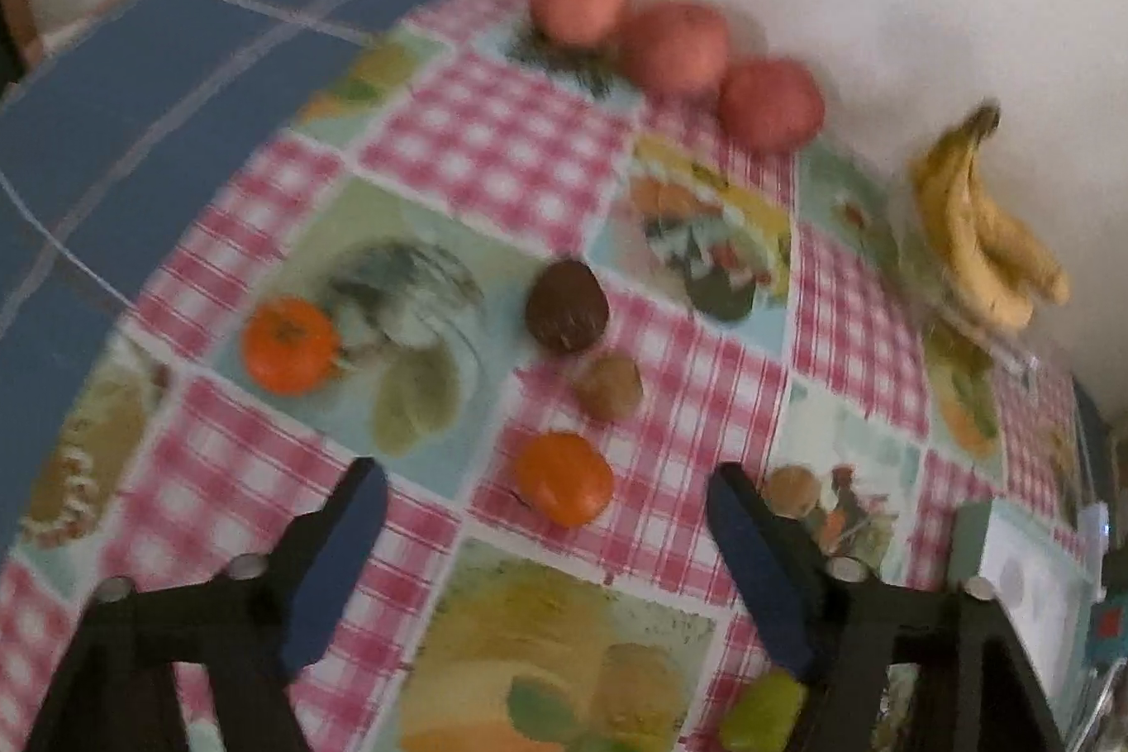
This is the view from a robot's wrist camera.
**I want to know how far the small orange at (563,478) is from the camera. Use centimetres. Format: JSON**
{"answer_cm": 16.2}

**check: width of the small orange at (563,478) < 7 centimetres? Format: JSON**
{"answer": true}

**The small brown fruit at (608,392): how wide in centimetres? Format: JSON**
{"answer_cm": 2.7}

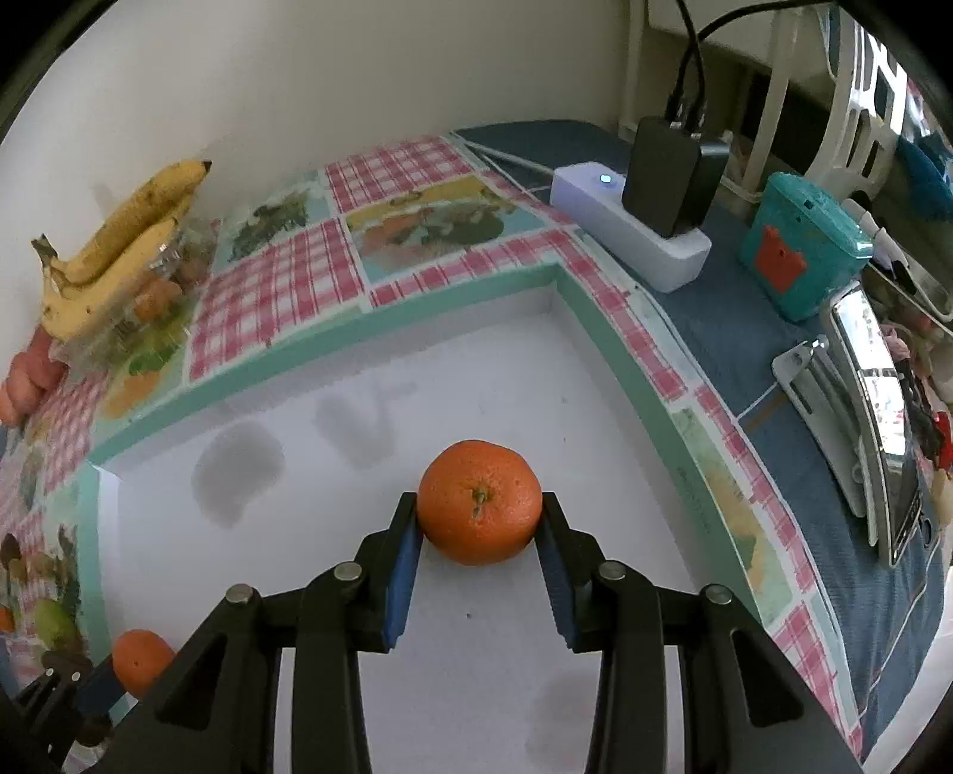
**I want to know how far the larger orange at (481,495) is from the camera. Use centimetres. Format: JSON**
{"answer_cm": 10.3}

**check: width of the larger orange at (481,495) < 2 centimetres? Format: JSON**
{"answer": false}

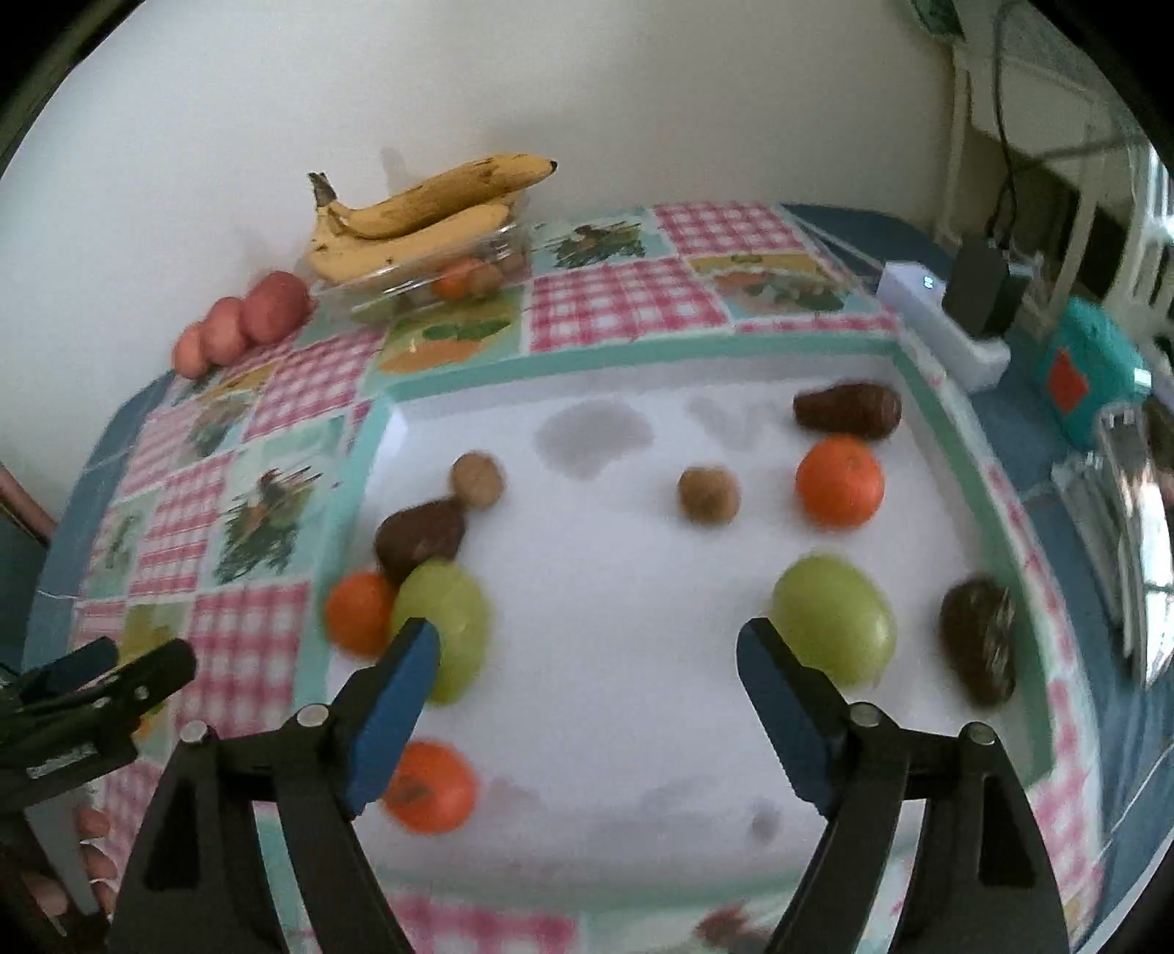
**I want to know how far the small brown ball at (706,492) is from the camera. Use centimetres. Format: JSON**
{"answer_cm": 17.2}

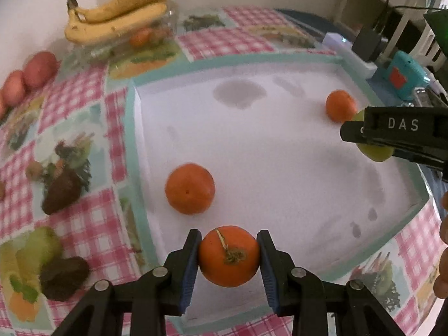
**I want to know how far the tangerine at (190,187) is from the camera. Use centimetres. Format: JSON**
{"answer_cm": 13.0}

